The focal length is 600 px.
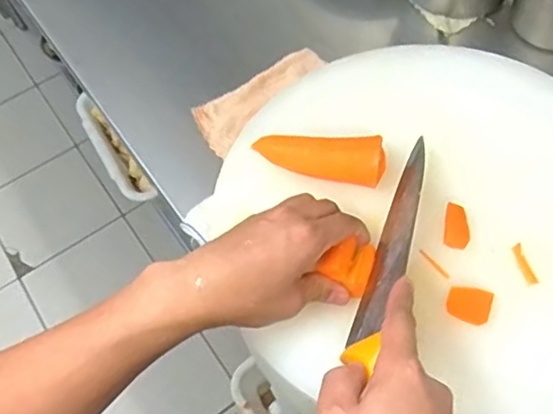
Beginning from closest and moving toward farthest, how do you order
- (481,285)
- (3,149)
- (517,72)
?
(481,285) → (517,72) → (3,149)

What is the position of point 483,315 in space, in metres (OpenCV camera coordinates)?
(0.152, 0.080, 0.434)

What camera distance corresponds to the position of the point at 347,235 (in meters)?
0.430

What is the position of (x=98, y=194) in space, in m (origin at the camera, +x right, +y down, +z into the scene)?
(-0.485, -0.034, 1.674)

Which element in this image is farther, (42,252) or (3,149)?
(3,149)

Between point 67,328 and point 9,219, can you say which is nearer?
point 67,328

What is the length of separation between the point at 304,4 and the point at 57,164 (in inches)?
45.32

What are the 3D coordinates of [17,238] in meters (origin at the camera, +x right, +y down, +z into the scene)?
(-0.696, 0.086, 1.663)

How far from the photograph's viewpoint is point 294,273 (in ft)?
1.300

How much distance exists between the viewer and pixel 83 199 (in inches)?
65.87

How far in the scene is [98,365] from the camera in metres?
0.356

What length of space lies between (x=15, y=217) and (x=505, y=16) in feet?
4.647

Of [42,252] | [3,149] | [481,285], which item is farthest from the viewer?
[3,149]

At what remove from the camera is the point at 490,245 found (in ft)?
1.529

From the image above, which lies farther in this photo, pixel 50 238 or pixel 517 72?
pixel 50 238

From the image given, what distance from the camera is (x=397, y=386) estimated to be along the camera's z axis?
311 millimetres

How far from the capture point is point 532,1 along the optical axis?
69.4cm

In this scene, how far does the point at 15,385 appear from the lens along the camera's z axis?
1.129ft

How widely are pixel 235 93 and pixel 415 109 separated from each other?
0.812 feet

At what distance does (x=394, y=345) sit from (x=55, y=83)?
1.863m

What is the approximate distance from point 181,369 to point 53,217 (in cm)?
59.3

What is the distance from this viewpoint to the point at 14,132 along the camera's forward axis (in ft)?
6.113

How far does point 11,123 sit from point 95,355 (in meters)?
1.718
